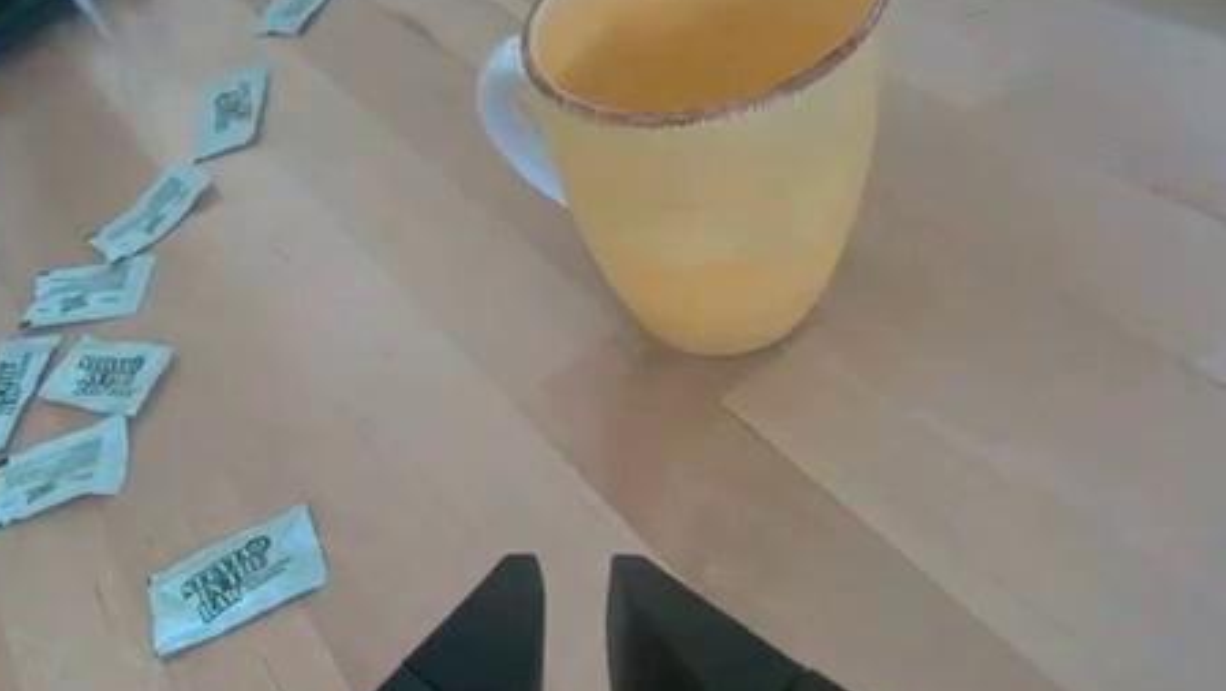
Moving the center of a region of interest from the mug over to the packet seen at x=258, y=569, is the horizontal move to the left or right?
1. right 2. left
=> 2
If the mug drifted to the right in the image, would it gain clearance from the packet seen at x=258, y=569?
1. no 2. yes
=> 2
